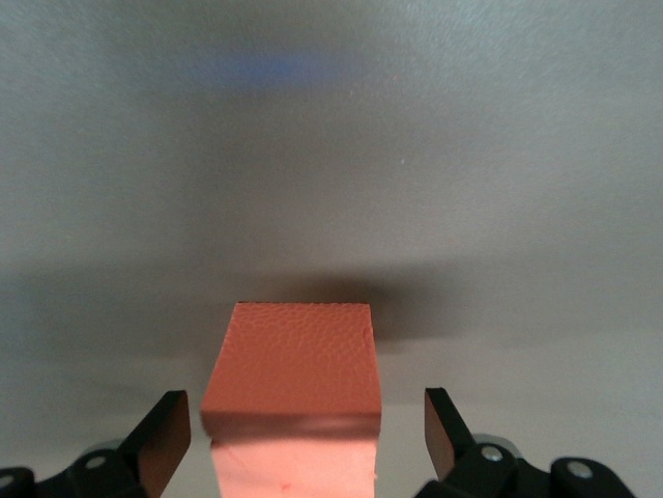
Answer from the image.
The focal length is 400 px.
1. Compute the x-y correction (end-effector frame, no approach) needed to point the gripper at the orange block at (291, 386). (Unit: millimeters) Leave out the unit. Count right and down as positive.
(-4, -18)
